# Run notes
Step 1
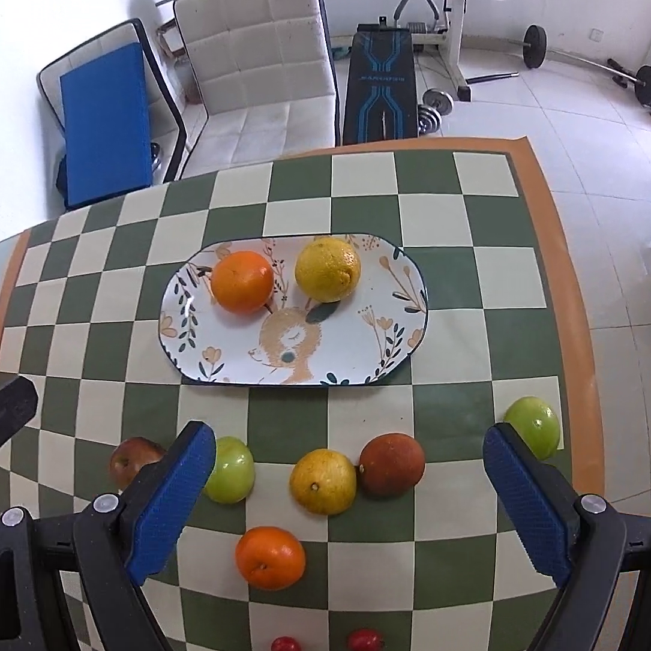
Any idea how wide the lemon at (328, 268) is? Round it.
6 cm

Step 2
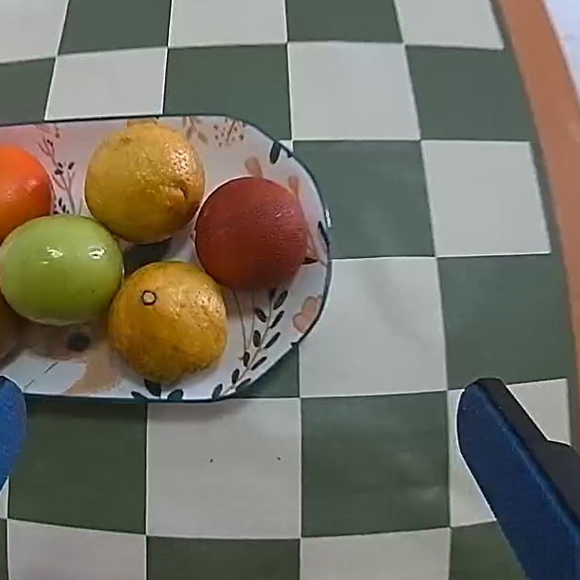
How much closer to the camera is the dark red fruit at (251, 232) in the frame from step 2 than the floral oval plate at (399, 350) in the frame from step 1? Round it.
7 cm

